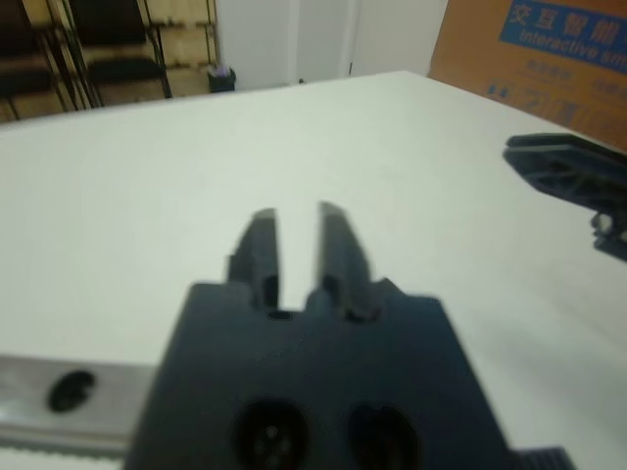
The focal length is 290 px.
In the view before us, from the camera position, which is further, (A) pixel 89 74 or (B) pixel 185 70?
(B) pixel 185 70

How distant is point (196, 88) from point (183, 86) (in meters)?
0.099

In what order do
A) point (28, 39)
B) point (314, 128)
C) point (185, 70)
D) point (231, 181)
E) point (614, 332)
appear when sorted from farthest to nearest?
point (185, 70) → point (28, 39) → point (314, 128) → point (231, 181) → point (614, 332)

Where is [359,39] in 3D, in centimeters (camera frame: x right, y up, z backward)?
(56.2, 175.4, -257.0)

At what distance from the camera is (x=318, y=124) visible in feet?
1.628

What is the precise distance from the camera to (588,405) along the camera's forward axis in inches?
6.95

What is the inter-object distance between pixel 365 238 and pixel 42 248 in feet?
0.973

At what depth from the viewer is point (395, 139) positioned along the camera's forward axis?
46.9 centimetres

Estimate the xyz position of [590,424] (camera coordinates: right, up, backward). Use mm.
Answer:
(181, -116, -168)

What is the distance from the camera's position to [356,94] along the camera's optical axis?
2.083 ft

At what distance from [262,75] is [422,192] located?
261.1cm

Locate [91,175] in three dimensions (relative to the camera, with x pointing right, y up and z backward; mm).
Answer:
(-244, 72, -344)

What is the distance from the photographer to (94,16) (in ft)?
5.454

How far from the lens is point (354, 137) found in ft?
1.532

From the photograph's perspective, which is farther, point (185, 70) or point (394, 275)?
point (185, 70)

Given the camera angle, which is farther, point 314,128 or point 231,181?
point 314,128

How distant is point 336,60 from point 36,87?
227.4cm

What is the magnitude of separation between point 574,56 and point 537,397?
104.7 centimetres

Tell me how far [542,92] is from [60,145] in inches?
48.67

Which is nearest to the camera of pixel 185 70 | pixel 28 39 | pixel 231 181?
pixel 231 181

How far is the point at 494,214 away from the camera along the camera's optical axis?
1.086 feet

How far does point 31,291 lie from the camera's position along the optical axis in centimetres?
22.0

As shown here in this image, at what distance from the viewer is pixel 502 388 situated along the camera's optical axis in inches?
7.32
